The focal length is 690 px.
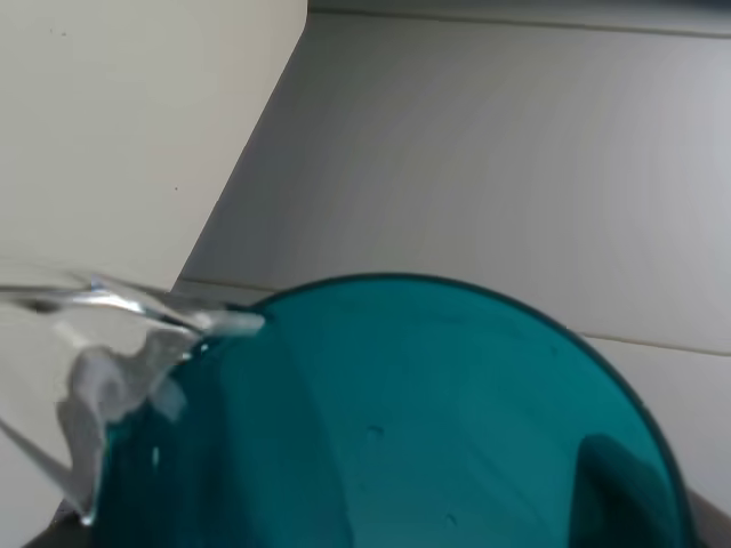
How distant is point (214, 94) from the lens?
16.54 inches

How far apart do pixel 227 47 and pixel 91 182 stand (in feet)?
0.50

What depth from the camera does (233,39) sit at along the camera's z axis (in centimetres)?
43.6

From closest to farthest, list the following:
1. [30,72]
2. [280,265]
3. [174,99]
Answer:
[30,72] < [174,99] < [280,265]

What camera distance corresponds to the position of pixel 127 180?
34.2 centimetres

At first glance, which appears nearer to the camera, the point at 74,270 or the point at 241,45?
the point at 74,270

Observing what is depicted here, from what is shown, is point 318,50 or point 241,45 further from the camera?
point 318,50

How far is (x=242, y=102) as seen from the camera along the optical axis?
460mm

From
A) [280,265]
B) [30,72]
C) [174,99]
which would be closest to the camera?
[30,72]

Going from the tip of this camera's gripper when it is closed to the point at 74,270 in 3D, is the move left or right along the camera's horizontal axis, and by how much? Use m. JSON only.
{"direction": "left", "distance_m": 0.132}

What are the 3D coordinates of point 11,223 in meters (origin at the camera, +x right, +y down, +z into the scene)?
(-0.138, -0.020, 0.272)

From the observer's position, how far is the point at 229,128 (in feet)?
1.46

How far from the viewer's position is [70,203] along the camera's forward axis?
0.30 metres

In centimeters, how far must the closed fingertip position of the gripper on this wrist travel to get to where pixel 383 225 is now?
45.5

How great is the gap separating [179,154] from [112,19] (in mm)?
89

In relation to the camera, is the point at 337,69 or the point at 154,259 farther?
the point at 337,69

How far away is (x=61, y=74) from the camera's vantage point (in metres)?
0.29

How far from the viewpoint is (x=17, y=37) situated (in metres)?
0.26

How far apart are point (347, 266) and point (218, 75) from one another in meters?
0.19

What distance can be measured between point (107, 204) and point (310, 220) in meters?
0.26

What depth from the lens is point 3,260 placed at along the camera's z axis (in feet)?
0.89

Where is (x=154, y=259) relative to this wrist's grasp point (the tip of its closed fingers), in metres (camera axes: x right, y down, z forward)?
(-0.118, -0.038, 0.258)

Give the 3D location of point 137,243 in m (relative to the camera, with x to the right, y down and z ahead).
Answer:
(-0.118, -0.016, 0.359)

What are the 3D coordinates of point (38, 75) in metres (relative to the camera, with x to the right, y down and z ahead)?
(-0.128, -0.078, 0.273)

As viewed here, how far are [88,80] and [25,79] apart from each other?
3.8 cm
